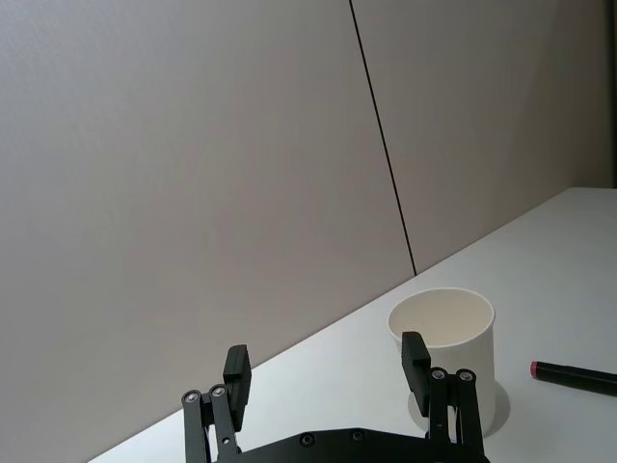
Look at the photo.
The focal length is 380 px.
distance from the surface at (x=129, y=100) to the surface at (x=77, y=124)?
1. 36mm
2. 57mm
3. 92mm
2
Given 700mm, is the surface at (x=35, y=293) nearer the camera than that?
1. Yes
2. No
1
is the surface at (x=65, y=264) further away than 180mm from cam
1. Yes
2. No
1
